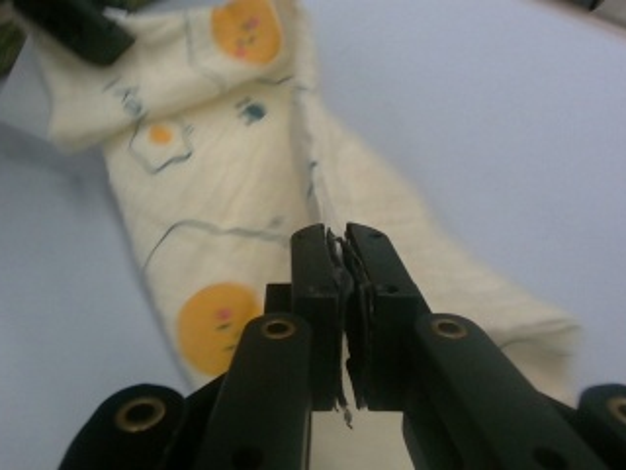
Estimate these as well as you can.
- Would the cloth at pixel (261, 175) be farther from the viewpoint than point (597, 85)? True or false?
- False.
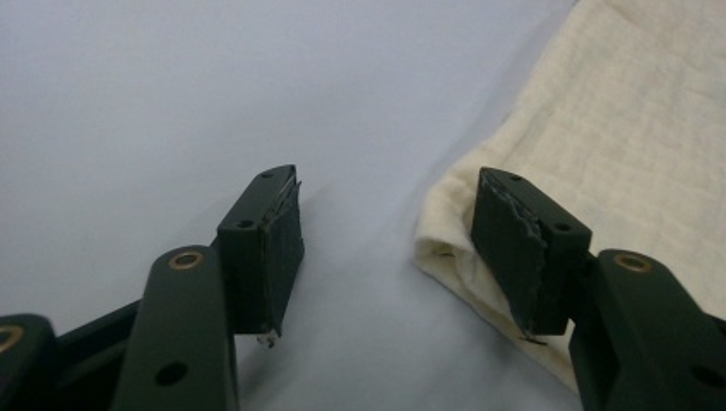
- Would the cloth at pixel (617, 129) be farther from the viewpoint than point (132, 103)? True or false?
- True.
